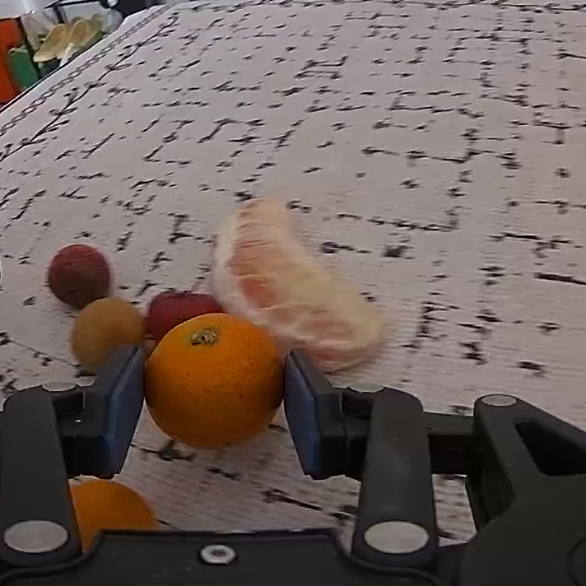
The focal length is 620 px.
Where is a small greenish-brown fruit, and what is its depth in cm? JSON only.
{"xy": [106, 324], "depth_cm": 20.4}
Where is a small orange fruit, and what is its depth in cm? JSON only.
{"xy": [216, 369], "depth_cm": 12.4}
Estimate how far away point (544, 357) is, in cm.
17.3
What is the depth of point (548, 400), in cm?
16.0
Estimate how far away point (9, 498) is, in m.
0.063
